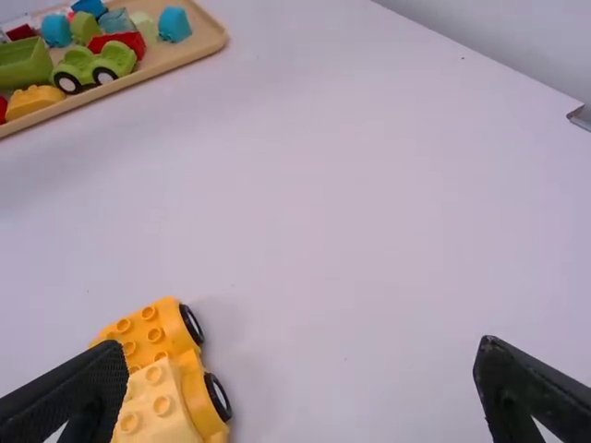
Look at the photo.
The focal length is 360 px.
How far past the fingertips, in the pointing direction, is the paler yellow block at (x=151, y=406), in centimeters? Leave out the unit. 4.7
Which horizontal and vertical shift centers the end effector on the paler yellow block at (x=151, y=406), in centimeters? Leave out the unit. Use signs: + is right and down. -7.0, +8.0
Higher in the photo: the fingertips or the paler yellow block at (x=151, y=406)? the fingertips
